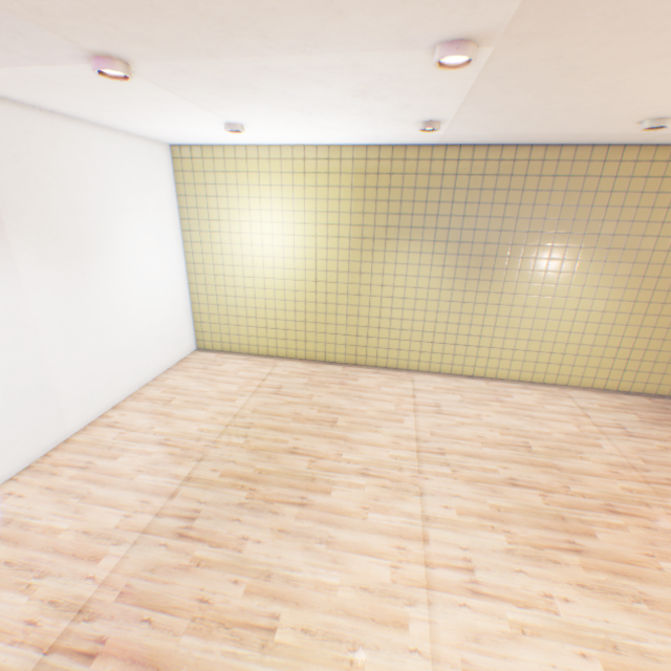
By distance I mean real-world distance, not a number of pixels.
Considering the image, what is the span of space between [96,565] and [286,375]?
166 inches

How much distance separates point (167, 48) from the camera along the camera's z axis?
97.8 inches

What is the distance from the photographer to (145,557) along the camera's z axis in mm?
3381

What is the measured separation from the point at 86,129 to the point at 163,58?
3.28m

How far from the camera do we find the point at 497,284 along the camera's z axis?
652cm

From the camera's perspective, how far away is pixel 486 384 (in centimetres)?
694

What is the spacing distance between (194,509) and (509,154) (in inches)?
281

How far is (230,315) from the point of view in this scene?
777 centimetres

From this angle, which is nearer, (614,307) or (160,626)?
(160,626)

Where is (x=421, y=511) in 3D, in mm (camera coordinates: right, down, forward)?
(1027, 2086, 3984)

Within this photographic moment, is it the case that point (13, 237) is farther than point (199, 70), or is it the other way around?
point (13, 237)

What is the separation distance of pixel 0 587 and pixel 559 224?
28.8 feet

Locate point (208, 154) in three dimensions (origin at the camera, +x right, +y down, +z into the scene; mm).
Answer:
(-2511, -3565, 6613)

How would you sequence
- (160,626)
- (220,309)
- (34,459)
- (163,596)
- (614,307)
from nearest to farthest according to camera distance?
(160,626) → (163,596) → (34,459) → (614,307) → (220,309)

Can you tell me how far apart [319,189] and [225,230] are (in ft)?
7.13

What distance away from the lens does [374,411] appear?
233 inches

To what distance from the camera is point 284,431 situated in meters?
5.32

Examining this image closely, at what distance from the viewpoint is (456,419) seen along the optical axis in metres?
5.73

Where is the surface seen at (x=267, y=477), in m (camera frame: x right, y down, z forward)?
(-0.89, 1.87, 4.41)

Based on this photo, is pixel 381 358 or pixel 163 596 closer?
pixel 163 596

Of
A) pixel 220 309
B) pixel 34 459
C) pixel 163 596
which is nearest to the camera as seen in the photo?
pixel 163 596

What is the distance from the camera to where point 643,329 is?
634 centimetres

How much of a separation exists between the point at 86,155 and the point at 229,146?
2.46 meters
